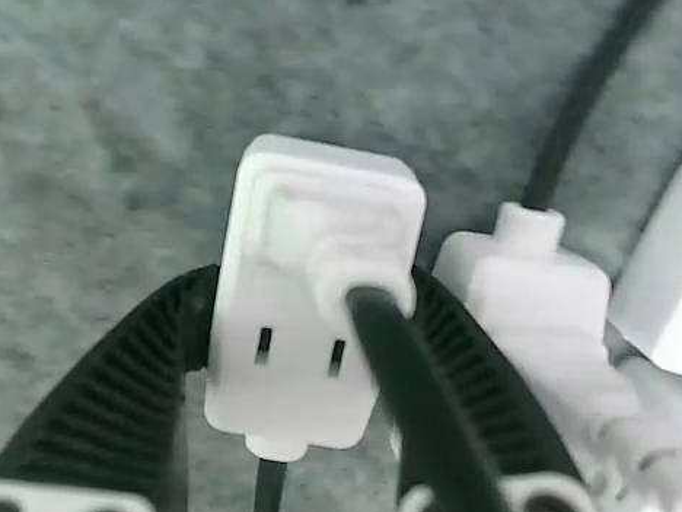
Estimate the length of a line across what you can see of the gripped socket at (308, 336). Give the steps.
Actual size ≈ 5.9 cm
Edge pixels: (287, 461), (341, 148)
Apparent size = √((341 − 287)² + (461 − 148)²) = 318 px
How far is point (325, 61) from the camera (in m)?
0.120
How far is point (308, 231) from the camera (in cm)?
10.3
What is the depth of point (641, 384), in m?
0.142
